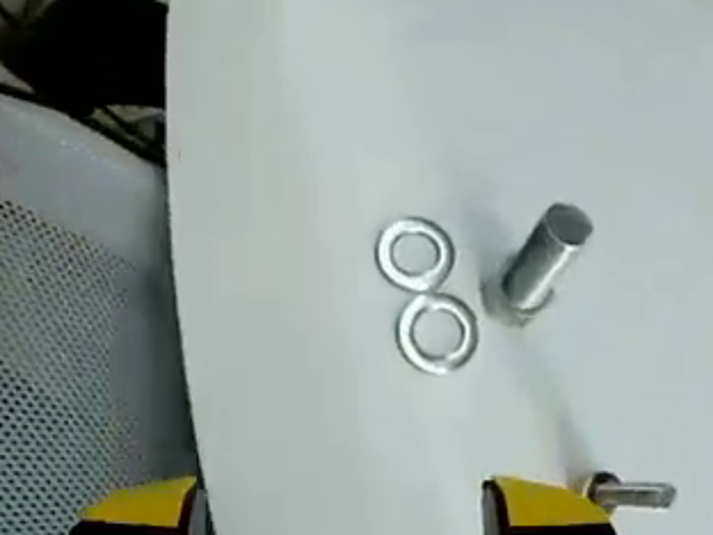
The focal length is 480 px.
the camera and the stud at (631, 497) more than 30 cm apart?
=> No
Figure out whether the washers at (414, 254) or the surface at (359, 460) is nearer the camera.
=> surface at (359, 460)
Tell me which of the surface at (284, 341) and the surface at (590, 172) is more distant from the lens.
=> surface at (590, 172)
